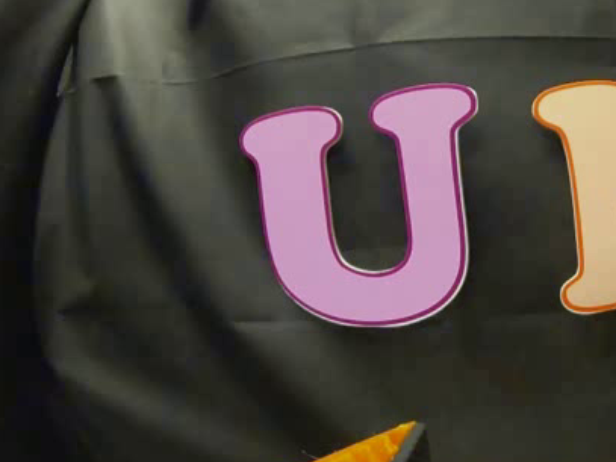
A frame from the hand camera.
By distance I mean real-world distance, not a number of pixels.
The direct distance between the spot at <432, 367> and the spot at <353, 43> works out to 48.4 centimetres.
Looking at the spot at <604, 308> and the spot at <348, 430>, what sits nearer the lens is the spot at <604, 308>.
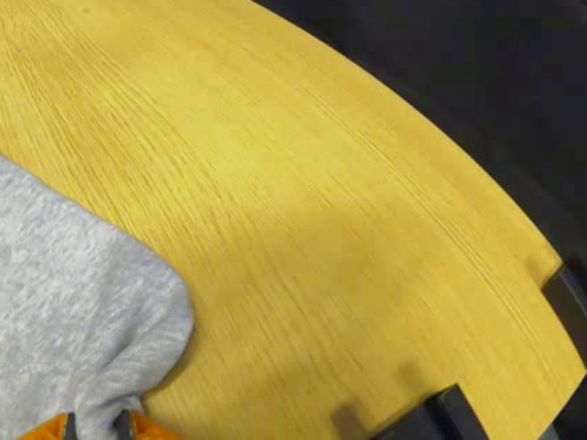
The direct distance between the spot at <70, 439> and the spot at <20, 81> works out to 31.0 centimetres.
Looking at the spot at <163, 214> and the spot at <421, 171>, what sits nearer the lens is the spot at <163, 214>.
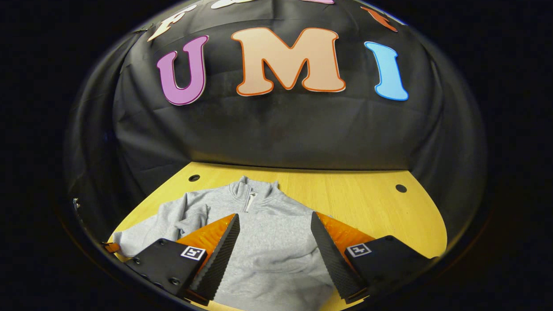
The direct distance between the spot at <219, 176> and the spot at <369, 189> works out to 62.2 centimetres.
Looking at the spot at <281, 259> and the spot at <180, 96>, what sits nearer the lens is the spot at <281, 259>.
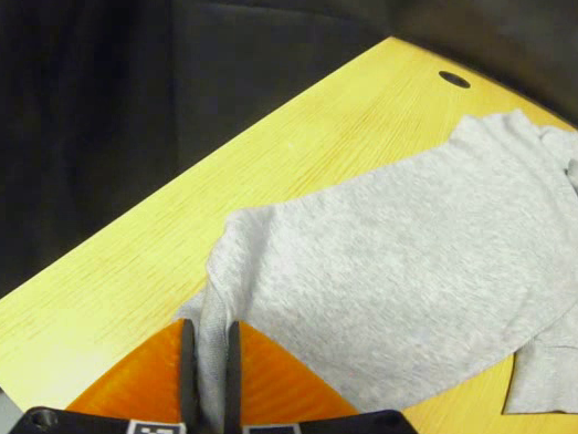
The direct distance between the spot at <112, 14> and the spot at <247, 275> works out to 48.8 centimetres.
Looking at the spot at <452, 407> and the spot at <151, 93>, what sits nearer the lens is the spot at <452, 407>.
